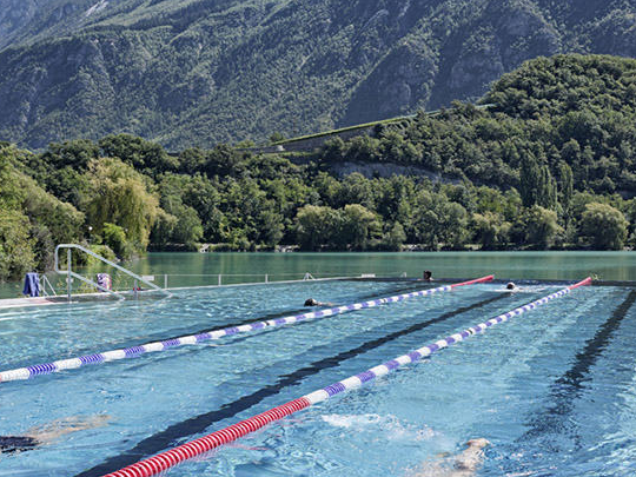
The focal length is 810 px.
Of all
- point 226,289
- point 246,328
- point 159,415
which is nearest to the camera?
point 159,415

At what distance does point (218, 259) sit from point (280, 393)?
53.5 m

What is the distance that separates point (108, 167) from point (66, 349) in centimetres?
3226

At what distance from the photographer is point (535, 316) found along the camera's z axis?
1586 centimetres

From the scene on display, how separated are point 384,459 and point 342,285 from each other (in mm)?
16722

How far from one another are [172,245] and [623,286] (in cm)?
5507

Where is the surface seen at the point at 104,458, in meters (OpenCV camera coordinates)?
(-1.54, 1.59, 5.74)

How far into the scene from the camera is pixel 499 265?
47.2 meters

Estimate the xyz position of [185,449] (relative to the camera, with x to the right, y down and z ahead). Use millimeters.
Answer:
(-944, 1497, 5697)

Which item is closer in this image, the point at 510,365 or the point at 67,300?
the point at 510,365

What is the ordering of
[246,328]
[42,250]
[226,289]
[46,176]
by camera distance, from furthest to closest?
[46,176]
[42,250]
[226,289]
[246,328]

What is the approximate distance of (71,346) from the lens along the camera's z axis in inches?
431

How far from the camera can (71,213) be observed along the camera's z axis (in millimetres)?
34242

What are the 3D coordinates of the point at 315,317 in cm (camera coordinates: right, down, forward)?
(-7, 147, 1519)

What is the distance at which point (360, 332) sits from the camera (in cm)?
1313

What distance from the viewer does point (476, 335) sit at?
12862mm

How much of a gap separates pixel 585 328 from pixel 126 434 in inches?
379

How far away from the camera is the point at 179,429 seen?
669 cm

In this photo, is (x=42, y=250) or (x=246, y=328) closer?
(x=246, y=328)

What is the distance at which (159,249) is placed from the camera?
243 feet

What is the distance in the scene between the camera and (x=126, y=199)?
4001 centimetres

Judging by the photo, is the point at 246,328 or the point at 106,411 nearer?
the point at 106,411

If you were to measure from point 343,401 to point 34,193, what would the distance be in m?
29.5
